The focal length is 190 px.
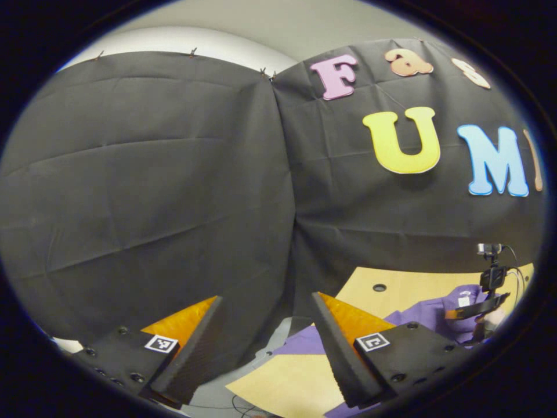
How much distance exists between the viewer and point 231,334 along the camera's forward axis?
0.799 m

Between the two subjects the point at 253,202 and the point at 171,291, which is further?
the point at 253,202

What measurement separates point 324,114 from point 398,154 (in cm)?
51.5

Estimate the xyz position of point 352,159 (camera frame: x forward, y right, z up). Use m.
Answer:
(0.895, 0.392, 0.294)

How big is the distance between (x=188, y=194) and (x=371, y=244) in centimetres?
91.4

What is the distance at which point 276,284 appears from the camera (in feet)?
3.633

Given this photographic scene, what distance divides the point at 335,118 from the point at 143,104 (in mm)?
997

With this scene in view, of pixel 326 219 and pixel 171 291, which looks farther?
pixel 326 219

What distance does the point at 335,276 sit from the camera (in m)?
1.046

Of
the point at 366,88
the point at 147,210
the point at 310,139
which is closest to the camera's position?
the point at 147,210

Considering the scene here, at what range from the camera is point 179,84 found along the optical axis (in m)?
0.629

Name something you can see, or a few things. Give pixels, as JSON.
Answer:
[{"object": "garment", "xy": [431, 313]}]

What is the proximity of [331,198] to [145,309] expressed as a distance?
3.686 feet

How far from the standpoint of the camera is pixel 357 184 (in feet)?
2.934

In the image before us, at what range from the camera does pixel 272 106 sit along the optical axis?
1132 mm

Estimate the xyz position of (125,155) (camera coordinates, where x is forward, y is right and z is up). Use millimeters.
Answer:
(496, -576, 235)

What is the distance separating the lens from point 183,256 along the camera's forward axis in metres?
0.676

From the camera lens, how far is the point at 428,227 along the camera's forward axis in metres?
0.628
